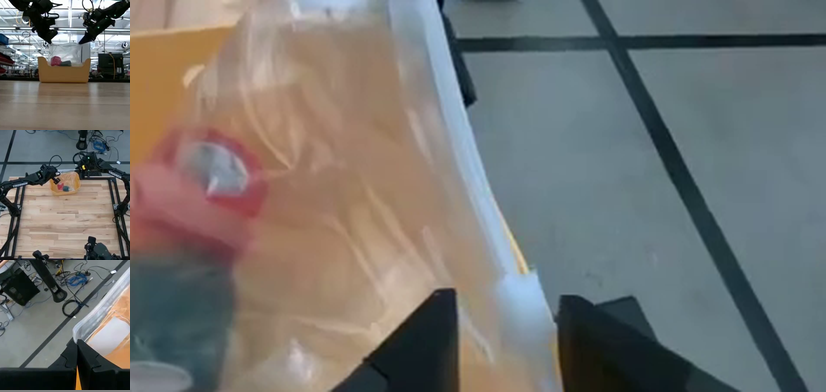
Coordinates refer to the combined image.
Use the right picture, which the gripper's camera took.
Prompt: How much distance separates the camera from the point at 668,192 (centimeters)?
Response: It's about 163.9 centimeters away.

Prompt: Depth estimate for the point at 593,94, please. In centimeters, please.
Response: Roughly 181.2 centimeters from the viewpoint.

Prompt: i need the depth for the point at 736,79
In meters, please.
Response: Somewhere near 1.997 meters.

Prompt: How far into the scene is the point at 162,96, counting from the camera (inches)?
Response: The camera is 11.6 inches from the point at 162,96.

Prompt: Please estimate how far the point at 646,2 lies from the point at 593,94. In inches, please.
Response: 23.3 inches or so.

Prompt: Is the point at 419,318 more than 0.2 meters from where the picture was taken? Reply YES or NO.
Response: NO

